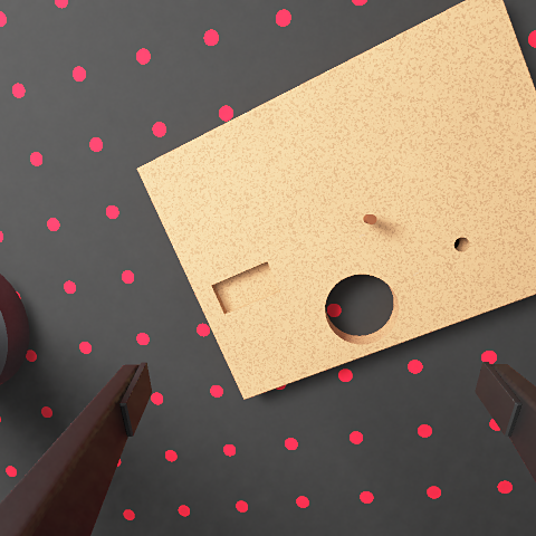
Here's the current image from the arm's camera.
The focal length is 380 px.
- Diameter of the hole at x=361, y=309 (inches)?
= 1.5
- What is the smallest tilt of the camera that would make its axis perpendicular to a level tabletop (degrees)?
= 12
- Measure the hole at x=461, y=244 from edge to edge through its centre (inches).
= 0.3
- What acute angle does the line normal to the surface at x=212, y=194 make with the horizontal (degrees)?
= 90
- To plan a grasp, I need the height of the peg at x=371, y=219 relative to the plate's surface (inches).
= 0.6
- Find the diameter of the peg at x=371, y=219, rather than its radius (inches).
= 0.2
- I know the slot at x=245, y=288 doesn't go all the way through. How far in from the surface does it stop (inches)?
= 0.2
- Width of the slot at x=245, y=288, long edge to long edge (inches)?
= 0.7
